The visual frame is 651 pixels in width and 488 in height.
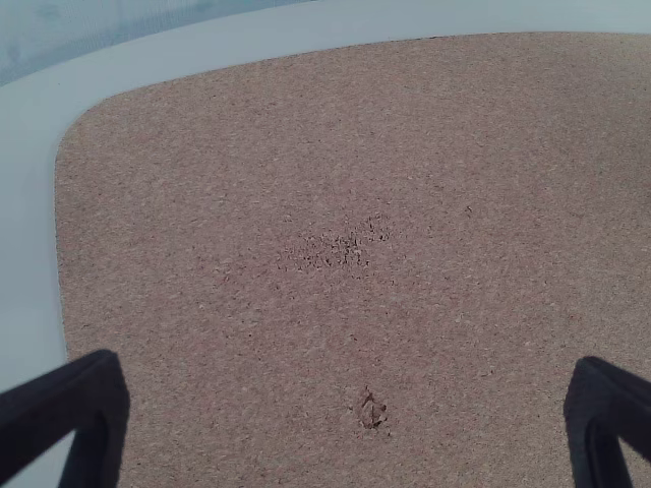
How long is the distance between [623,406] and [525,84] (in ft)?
0.84

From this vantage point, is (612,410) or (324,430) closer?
(612,410)

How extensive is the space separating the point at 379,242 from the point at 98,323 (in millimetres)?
128

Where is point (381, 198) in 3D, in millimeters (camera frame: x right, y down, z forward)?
(14, -25, 253)

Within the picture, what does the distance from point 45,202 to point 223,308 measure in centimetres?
11.2

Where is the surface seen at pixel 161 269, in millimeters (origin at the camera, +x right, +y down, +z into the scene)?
(-81, 7, 230)

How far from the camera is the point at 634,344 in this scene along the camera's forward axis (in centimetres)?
23.2

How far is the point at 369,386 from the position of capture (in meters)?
0.22

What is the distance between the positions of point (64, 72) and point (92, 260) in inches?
5.21

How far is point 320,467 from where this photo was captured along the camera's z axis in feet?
0.66

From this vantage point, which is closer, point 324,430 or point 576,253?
point 324,430

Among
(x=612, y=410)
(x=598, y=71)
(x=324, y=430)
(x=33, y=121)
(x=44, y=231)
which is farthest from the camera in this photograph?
(x=598, y=71)

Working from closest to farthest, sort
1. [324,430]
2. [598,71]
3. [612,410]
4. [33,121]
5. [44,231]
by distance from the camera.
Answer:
[612,410] → [324,430] → [44,231] → [33,121] → [598,71]

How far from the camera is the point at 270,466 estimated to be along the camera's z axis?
0.20m

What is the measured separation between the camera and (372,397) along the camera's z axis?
21.4 centimetres

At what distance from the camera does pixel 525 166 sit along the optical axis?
268mm

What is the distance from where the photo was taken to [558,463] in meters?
0.21

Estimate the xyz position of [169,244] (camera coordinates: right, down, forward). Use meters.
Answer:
(-0.079, -0.004, 0.235)

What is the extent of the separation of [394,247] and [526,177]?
80 mm

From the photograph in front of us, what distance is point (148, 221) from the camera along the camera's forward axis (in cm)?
23.9

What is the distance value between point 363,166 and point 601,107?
0.15 meters

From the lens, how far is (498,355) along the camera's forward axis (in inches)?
8.89

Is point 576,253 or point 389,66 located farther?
point 389,66
